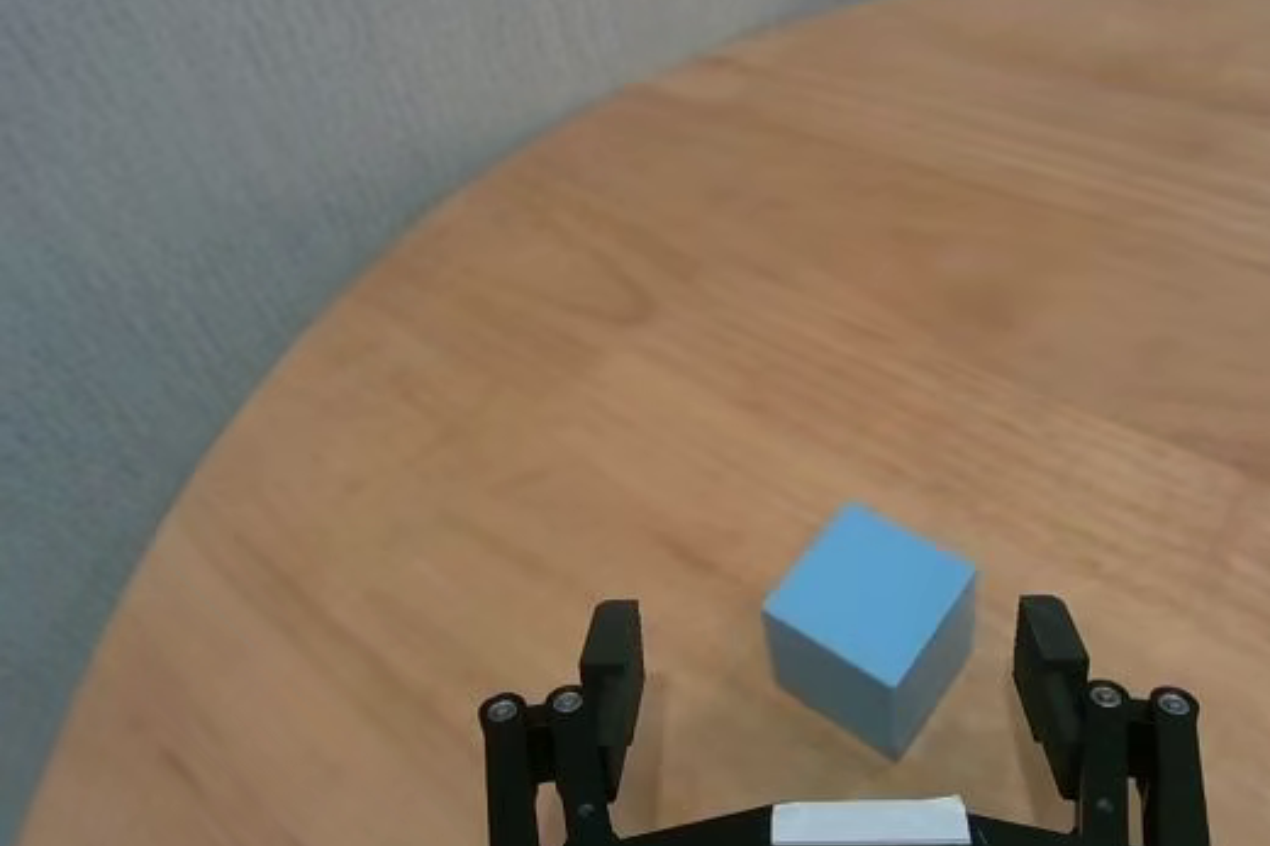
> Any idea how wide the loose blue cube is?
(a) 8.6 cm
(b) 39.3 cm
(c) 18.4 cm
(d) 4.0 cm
(d)
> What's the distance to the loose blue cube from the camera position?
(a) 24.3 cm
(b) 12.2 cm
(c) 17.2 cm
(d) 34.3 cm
(c)
